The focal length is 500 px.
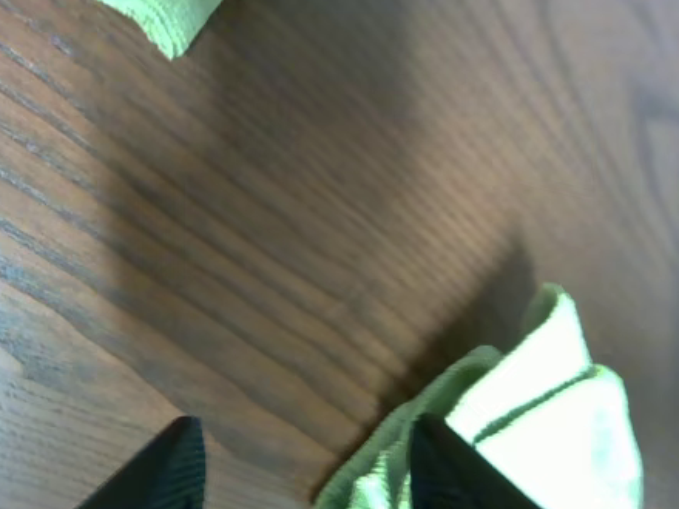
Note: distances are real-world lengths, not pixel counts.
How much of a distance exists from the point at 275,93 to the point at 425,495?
140 millimetres

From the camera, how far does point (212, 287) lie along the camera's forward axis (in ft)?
0.547

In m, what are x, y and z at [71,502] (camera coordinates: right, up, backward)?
(-0.085, -0.079, -0.151)

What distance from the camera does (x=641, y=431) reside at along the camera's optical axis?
1.110 ft

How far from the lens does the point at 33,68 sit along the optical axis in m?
0.130

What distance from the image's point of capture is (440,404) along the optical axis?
0.211m

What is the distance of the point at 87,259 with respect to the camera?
14.4cm

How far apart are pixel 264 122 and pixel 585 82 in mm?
176

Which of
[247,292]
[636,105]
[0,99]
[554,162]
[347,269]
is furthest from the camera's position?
[636,105]

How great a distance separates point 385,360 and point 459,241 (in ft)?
0.203

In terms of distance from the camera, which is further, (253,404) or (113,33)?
(253,404)

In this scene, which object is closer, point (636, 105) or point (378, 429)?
point (378, 429)

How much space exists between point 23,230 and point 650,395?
1.203ft

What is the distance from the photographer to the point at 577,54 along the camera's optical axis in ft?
0.829

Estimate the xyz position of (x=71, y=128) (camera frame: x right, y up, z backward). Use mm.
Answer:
(-77, 36, -137)

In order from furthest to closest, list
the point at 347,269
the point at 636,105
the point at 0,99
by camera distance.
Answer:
the point at 636,105
the point at 347,269
the point at 0,99

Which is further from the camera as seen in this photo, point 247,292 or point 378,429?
point 378,429

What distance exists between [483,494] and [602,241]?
0.257m

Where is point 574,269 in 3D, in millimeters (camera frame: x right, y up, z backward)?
(124, -8, -276)

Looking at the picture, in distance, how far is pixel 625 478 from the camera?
0.227 metres

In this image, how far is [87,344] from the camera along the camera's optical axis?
0.147 m

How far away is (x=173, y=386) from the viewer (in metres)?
0.164

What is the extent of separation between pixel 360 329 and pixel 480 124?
10.4 centimetres
